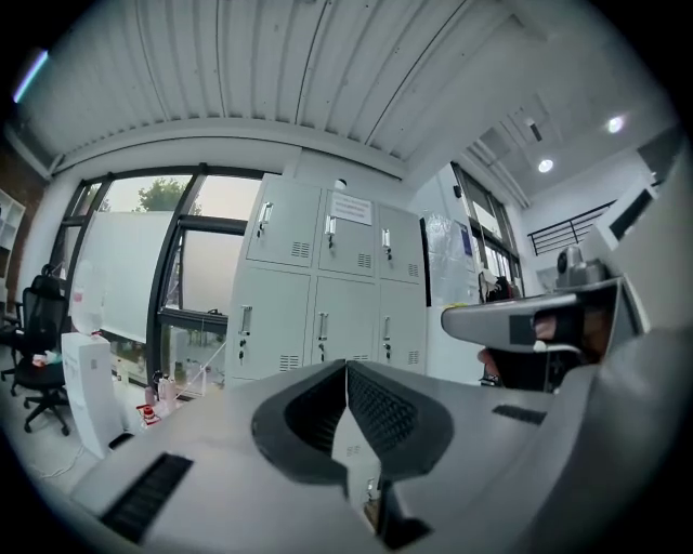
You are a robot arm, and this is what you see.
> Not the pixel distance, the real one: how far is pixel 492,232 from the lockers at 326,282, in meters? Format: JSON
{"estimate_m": 4.27}
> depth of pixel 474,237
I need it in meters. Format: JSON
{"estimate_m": 2.62}
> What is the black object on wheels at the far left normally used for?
Sitting on
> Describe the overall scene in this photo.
A wide fisheye view shows a bright indoor room with a white ribbed ceiling, dark-framed windows and a bank of pale metal lockers in the middle. A grey gripper with black textured fingertips fills the foreground. A black office chair and a white water-dispenser-like unit stand on the left, while ceiling lights and a black railing are visible on the right.
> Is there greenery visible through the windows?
Yes, there is.
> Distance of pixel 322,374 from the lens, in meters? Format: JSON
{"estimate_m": 0.09}
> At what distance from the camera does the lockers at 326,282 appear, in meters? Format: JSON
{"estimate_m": 0.67}
